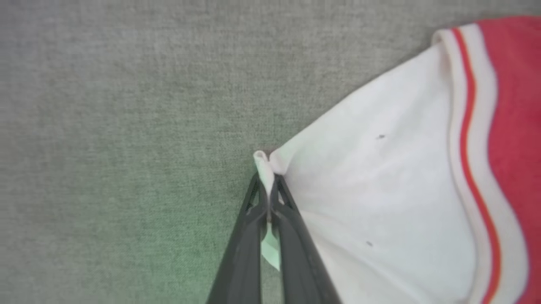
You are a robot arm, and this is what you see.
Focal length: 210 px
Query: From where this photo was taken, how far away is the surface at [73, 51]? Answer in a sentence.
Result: It's about 9.6cm away.
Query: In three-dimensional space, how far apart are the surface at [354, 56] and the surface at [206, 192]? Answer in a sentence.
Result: They're about 10.1cm apart.
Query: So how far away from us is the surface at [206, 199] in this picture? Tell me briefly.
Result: Close to 10.8cm.
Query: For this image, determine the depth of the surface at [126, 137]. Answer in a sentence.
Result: That's 10.2cm.
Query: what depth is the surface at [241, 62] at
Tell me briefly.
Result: 9.9cm.
